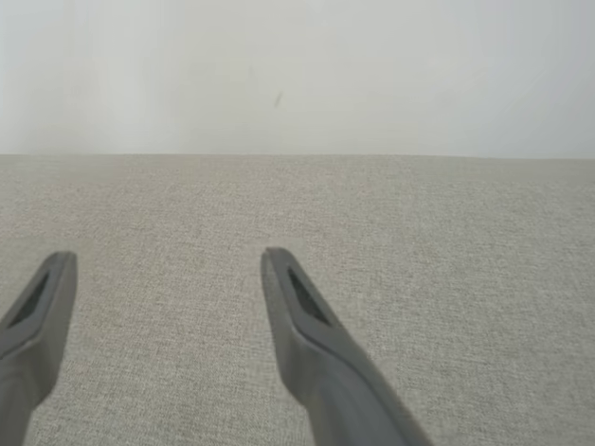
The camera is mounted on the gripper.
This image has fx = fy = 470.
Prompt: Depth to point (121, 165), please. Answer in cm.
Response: approx. 42.8 cm

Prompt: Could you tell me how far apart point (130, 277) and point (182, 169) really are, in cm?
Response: approx. 16.6 cm

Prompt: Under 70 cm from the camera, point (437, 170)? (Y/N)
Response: Y

